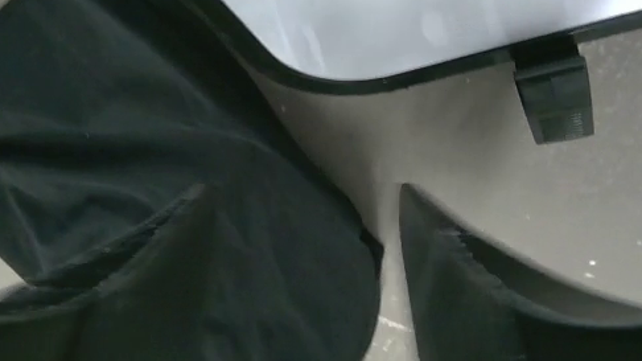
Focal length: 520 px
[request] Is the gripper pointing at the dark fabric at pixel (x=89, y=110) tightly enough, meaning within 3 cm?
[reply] No
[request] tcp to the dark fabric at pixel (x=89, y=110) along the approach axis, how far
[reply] About 1.6 in
